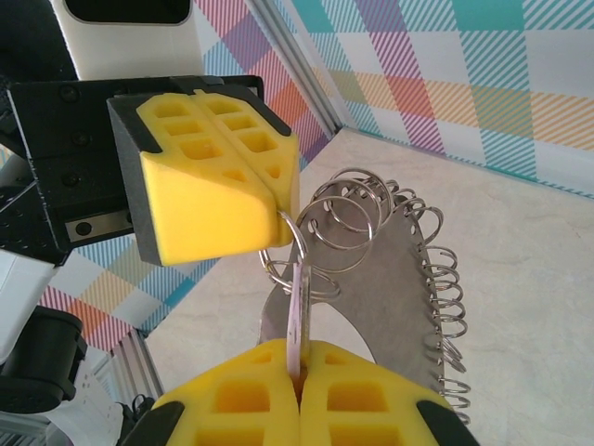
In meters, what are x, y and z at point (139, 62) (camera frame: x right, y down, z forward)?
(-0.065, -0.069, 0.154)

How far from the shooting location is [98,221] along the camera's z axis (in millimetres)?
148

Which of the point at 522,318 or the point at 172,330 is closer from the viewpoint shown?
the point at 522,318

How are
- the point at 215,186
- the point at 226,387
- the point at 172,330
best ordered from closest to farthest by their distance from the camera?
1. the point at 226,387
2. the point at 215,186
3. the point at 172,330

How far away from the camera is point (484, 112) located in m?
0.56

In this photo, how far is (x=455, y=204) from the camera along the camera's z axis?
0.63 metres

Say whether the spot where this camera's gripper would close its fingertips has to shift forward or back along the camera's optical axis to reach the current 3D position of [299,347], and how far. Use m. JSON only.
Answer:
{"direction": "back", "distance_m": 0.018}

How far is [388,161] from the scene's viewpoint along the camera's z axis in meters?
0.78

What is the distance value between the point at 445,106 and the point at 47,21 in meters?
0.59

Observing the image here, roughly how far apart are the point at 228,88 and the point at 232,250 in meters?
0.07

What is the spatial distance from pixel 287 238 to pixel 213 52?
76.5 centimetres

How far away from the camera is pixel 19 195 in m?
0.22

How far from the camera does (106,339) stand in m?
0.87

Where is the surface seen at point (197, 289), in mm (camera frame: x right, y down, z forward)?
(-224, 153, 856)

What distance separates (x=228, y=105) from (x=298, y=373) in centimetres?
9.4

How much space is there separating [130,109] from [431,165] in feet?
2.25

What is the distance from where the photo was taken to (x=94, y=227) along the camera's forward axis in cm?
14.8

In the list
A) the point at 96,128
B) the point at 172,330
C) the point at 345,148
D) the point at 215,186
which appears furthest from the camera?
the point at 345,148

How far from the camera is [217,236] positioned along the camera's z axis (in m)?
0.10

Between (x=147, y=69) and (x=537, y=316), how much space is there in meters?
0.53

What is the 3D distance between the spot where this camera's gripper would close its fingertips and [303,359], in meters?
0.02

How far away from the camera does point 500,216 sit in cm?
57.9

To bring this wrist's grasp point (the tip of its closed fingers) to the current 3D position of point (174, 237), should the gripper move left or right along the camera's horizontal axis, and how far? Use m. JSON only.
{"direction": "left", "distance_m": 0.035}

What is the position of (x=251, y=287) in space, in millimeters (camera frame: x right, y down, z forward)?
(-87, 133, 769)

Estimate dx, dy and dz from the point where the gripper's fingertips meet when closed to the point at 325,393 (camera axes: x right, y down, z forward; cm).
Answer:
(0.5, -0.4, -2.6)

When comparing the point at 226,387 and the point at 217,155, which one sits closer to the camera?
the point at 226,387

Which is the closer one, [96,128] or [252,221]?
[252,221]
